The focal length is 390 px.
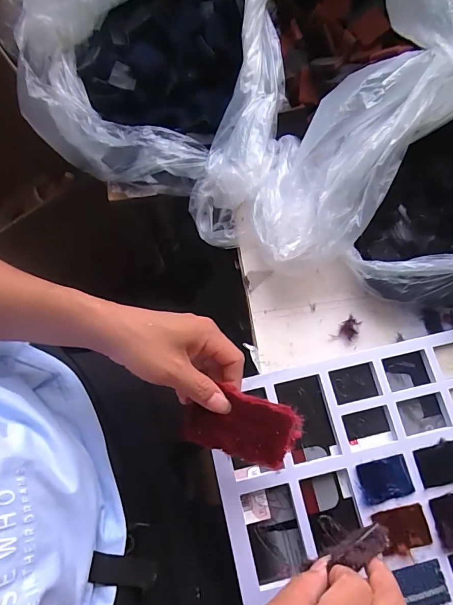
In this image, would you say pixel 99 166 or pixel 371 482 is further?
pixel 99 166

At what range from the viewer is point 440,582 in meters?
0.395

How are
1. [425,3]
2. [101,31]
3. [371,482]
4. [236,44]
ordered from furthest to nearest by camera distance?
1. [101,31]
2. [236,44]
3. [425,3]
4. [371,482]

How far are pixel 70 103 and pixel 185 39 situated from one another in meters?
0.201

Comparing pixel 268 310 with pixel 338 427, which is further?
pixel 268 310

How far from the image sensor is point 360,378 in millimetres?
460

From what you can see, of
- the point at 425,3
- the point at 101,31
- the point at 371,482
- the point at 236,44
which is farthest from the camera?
the point at 101,31

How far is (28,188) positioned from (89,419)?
871 millimetres

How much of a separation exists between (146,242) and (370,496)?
0.979 meters

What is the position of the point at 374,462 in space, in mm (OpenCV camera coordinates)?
(161, 174, 424)

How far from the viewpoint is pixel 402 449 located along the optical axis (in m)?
0.430

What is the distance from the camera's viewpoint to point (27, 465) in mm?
312

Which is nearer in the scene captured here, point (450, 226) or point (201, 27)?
point (450, 226)

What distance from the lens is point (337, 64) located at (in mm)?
565

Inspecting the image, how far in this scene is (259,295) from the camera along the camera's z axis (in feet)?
1.773

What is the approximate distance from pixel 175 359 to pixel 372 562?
21.9cm

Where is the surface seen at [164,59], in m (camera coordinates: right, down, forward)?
(-0.096, -0.374, 0.603)

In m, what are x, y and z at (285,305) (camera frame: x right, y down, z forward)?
(0.081, 0.004, 0.538)

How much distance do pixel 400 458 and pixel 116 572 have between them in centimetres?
31.3

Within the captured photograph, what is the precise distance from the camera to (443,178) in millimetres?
554

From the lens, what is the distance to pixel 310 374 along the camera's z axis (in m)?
0.450

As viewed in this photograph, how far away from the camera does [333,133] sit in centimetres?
46.9

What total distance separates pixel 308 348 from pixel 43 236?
97.8cm
